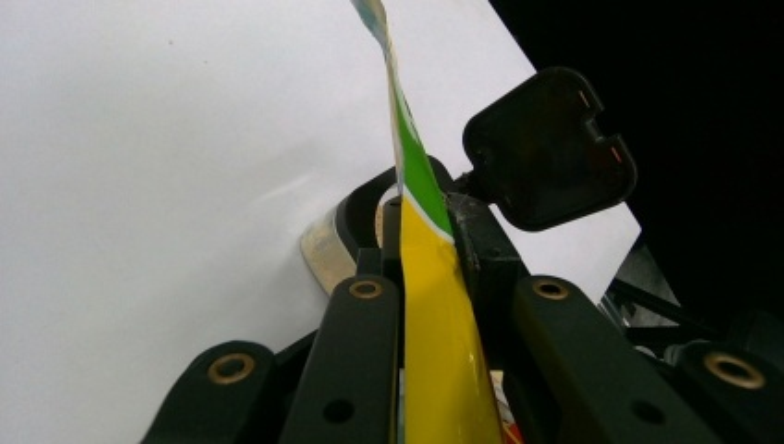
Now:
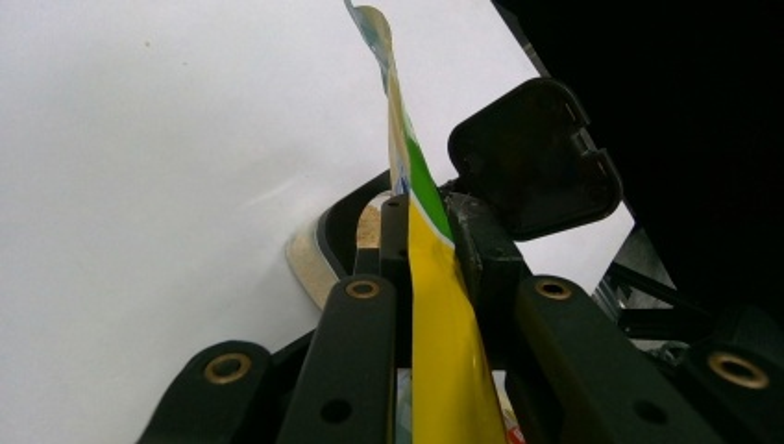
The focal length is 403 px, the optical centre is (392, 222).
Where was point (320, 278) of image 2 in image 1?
[338, 269]
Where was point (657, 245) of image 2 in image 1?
[660, 263]
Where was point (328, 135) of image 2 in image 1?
[341, 134]
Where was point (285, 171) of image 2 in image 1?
[300, 167]
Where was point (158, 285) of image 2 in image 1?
[174, 274]
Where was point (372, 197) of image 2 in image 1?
[387, 187]
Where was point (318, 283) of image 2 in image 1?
[336, 275]
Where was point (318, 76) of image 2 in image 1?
[333, 78]
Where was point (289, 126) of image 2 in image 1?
[304, 124]
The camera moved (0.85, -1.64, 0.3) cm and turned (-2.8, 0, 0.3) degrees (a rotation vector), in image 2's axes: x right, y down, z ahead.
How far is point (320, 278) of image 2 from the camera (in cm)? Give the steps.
Match in image 1: (338, 269)
Lens distortion: small
With the camera's turn undone = (338, 269) rotated by (2.8, 0, -0.3) degrees = (338, 249)
Disparity in y = 249 − 278 = -29 px
Pixels from centre = 249 − 222 = 27 px
Depth = (focal length × move down − pixels from centre × move ahead) ÷ disparity = (403 × (-1.64) − 27 × 0.3) ÷ (-29) = (-660.92 − 8.1) ÷ (-29) = -669.02 ÷ (-29) = 23.1 cm
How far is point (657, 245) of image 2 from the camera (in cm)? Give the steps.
Match in image 1: (660, 263)
Lens distortion: small
With the camera's turn undone = (660, 263) rotated by (2.8, 0, -0.3) degrees = (659, 242)
Disparity in y = 242 − 245 = -3 px, too small to triangulate
Depth ≈ 133.2 cm
